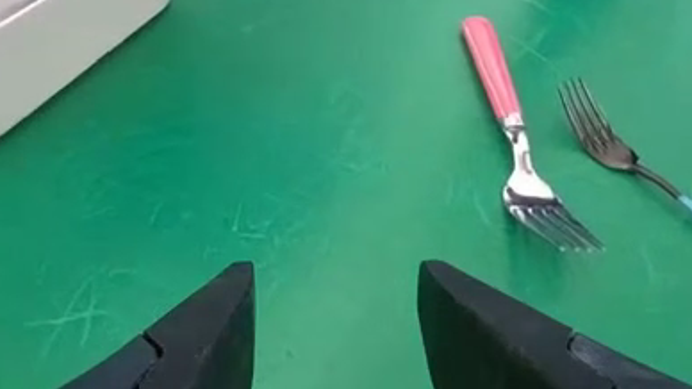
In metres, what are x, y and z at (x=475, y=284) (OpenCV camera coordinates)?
(0.021, 0.015, 0.097)

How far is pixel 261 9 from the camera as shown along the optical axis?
37.3 cm

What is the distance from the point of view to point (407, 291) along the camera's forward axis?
244 mm

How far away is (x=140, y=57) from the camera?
0.333 meters

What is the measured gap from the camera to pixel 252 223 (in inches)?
10.23

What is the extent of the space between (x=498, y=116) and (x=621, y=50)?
0.113m

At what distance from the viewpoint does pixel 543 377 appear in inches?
2.67

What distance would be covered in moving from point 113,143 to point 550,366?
26.4 centimetres

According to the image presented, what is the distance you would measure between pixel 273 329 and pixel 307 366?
0.020 m

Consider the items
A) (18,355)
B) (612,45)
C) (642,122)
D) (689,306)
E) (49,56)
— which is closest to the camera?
(18,355)

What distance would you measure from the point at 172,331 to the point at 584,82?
12.69 inches

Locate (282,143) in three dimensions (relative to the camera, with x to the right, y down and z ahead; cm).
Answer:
(-3.3, -2.6, 29.5)

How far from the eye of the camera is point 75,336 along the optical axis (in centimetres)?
21.7

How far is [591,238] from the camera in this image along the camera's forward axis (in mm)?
270

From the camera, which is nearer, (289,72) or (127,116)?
(127,116)

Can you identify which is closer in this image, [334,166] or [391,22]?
[334,166]

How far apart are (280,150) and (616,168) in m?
0.166

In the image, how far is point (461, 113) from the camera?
319mm

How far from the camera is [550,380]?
6.7cm

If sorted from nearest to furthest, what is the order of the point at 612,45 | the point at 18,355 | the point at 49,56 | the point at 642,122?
the point at 18,355, the point at 49,56, the point at 642,122, the point at 612,45

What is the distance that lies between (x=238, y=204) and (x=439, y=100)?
129 millimetres

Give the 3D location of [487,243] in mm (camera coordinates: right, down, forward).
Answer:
(62, 22, 264)

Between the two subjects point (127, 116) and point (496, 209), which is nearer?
point (496, 209)
